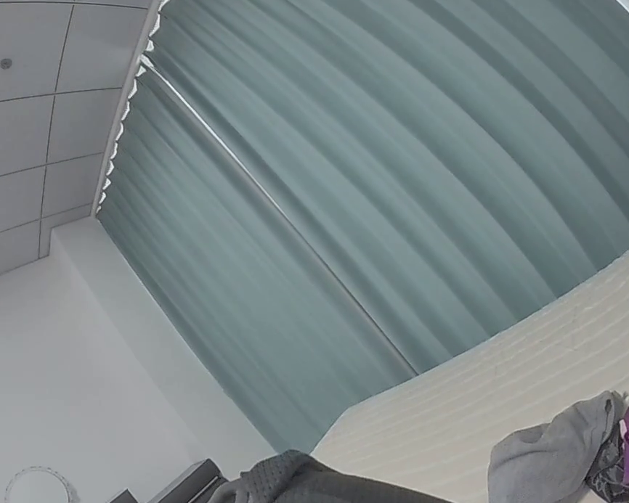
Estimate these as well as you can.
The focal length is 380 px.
How far into the scene is the spot at column 313, row 104, counting from the camera? Use a full sentence.
=> Relative to the camera, the spot at column 313, row 104 sits at a depth of 176 centimeters.
Judging by depth only, is the spot at column 9, row 494 nearer to the viewer than the spot at column 40, row 453? Reply YES or NO.
=> YES
What's the range from the camera to the spot at column 441, row 488? Use a full sentence.
=> The distance from the camera to the spot at column 441, row 488 is 72 centimeters.
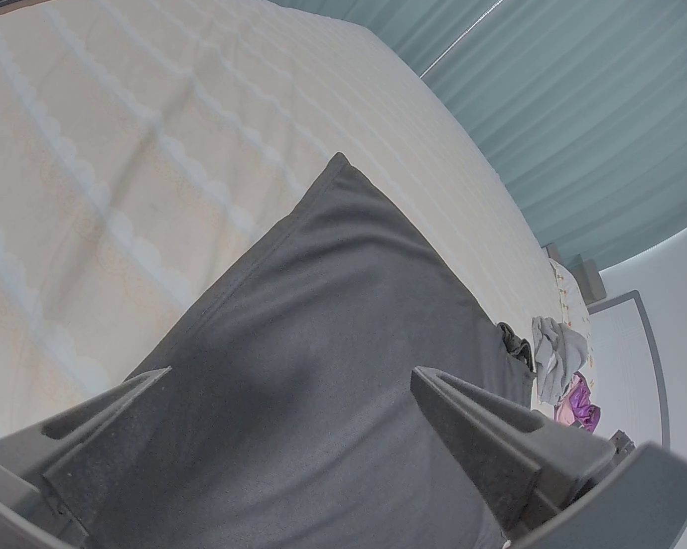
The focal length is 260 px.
How far into the scene is the spot at column 275, row 94, counting from the camera? Use a full sentence.
=> Relative to the camera, the spot at column 275, row 94 sits at a depth of 27 centimeters.
Judging by depth only, is the spot at column 252, row 436 nearer to the viewer than the spot at column 392, row 319? Reply YES or NO.
=> YES
What's the range from the camera to the spot at column 188, row 38? Use a full sentence.
=> The distance from the camera to the spot at column 188, row 38 is 21 centimeters.
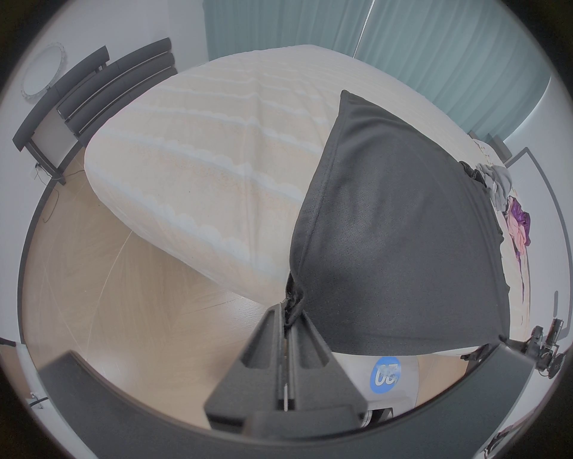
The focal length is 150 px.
How far into the scene is the spot at column 367, row 252, counting from the camera? Use a full sentence.
=> Relative to the camera, the spot at column 367, row 252 sits at a depth of 14 centimeters.
Judging by depth only, is the spot at column 334, row 291 nearer to the viewer than the spot at column 233, row 98? Reply YES or NO.
=> YES
What's the range from the camera to the spot at column 331, row 244? Use a full sentence.
=> The distance from the camera to the spot at column 331, row 244 is 14 centimeters.
